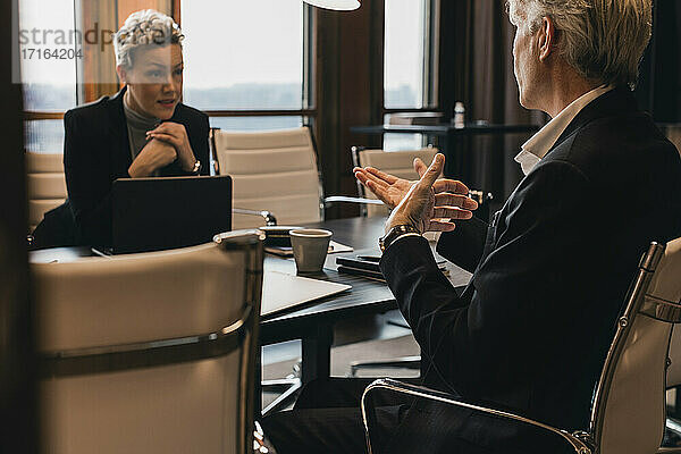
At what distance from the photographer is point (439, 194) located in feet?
5.36

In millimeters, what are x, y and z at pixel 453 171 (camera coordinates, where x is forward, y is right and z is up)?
(4320, 606, 295)

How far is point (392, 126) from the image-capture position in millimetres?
4570

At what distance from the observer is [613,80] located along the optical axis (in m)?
1.35

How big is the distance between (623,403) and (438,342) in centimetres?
31

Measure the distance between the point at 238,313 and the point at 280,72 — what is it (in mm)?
3761

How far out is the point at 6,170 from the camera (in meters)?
0.21

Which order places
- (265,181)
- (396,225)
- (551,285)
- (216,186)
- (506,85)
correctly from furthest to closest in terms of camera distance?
(506,85) > (265,181) > (216,186) > (396,225) > (551,285)

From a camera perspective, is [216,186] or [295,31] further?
[295,31]

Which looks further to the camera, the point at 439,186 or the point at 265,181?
the point at 265,181

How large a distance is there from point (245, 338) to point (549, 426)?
52 cm

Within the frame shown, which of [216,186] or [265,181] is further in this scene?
[265,181]

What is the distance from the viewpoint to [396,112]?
16.7 ft

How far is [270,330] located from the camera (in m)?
1.42

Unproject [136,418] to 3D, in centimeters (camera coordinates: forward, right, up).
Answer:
(84, -21, -20)

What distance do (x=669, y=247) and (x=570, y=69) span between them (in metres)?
0.37

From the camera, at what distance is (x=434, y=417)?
4.41 feet

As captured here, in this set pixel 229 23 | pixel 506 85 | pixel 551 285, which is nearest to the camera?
pixel 551 285

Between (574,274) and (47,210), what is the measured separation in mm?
893

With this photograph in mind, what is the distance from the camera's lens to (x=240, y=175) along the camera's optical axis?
333 cm

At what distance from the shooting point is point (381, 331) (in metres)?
4.08

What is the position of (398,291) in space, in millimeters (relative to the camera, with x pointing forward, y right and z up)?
(1348, 98, -107)

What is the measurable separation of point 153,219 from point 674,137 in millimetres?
3609
